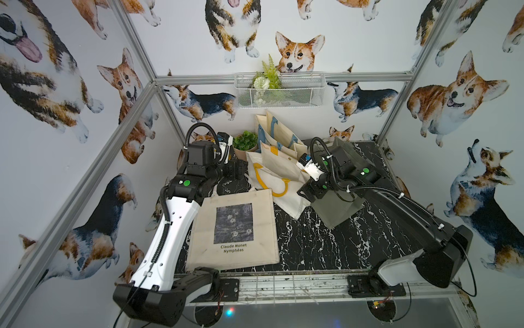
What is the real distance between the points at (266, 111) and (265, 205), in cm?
48.8
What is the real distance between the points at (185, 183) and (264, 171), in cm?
40.8
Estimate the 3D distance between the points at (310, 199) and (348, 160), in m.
0.18
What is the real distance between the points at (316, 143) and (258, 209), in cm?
54.4
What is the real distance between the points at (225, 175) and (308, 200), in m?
0.28
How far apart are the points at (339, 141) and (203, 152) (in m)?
0.57
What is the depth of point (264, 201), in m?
0.93
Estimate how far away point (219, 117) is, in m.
1.12
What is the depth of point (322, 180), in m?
0.65
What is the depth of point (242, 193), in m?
0.95
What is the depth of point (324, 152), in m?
0.61
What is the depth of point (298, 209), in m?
0.91
